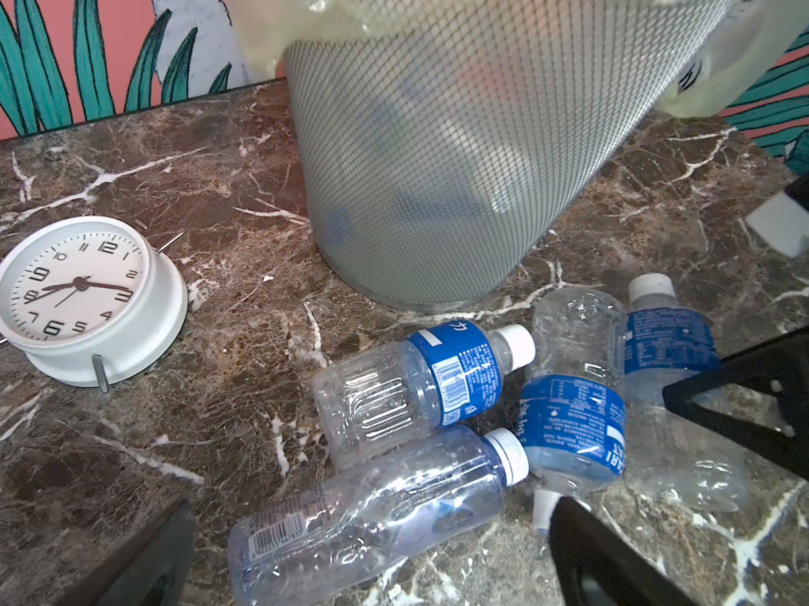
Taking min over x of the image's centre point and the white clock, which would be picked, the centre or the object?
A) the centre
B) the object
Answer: B
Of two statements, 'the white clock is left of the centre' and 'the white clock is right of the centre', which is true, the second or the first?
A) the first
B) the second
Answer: A
